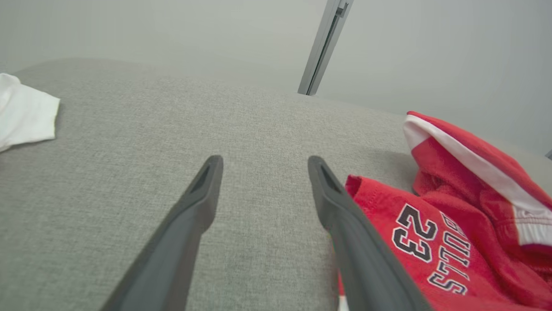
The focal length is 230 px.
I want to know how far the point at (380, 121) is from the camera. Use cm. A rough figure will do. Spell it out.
Thirty-six centimetres.
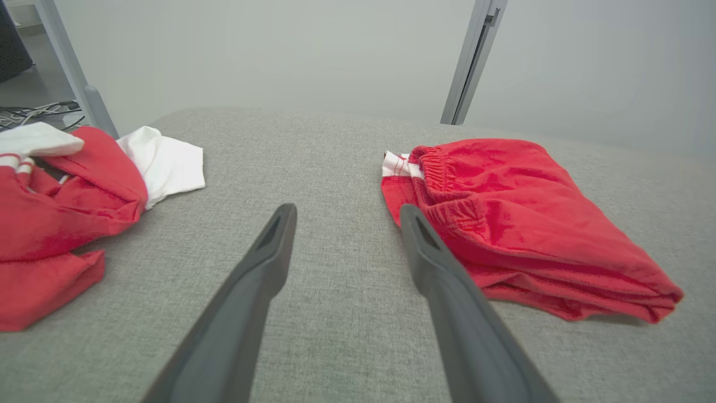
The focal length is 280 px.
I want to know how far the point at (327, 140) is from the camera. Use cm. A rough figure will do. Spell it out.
Thirty-three centimetres.
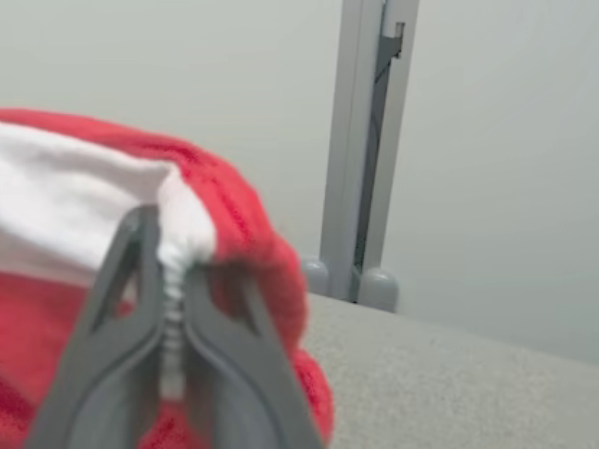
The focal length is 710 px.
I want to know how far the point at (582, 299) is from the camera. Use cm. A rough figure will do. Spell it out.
Seventy-three centimetres.
